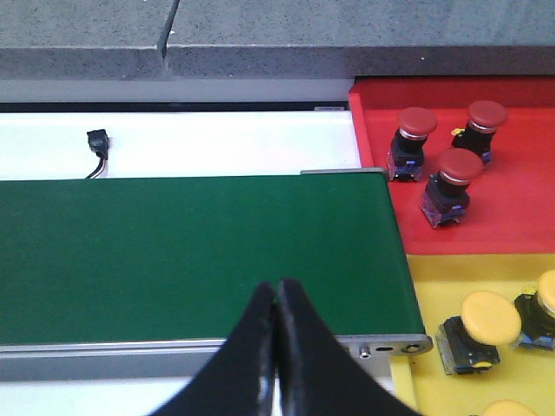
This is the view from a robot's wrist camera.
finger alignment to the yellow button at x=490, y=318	Right: 5 inches, down: 4 inches
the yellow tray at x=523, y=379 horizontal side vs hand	Right
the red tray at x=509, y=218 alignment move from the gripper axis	Right: 9 inches, down: 4 inches
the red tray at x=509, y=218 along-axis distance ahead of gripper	12 inches
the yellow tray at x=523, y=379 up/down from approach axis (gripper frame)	Down: 7 inches
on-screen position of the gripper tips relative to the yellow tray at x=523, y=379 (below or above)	Above
